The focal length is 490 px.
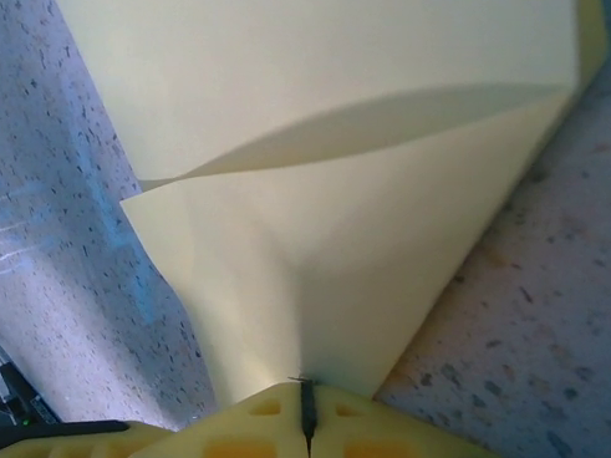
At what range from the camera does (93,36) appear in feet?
0.329

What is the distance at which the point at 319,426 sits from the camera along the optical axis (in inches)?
2.85

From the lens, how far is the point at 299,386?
3.44 inches

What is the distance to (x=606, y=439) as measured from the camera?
55 mm

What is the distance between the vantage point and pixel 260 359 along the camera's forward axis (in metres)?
0.102

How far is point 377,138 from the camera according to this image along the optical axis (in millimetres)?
60

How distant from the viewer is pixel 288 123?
7.1 centimetres

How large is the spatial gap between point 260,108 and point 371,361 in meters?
0.043

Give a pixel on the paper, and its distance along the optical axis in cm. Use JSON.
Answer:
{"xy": [327, 88], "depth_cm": 6.3}

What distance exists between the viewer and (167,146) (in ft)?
0.316

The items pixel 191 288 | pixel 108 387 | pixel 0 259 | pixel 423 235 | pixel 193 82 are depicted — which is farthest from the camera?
pixel 0 259

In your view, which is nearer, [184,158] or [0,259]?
[184,158]

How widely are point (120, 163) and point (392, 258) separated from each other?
0.252ft

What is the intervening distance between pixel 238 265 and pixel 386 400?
36mm

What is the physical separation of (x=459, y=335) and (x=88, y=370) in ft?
0.685

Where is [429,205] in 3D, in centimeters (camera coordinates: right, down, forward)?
(1.5, -0.3, 5.8)

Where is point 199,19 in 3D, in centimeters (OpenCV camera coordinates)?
(-1.6, -3.3, 7.5)

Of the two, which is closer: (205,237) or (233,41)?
(233,41)
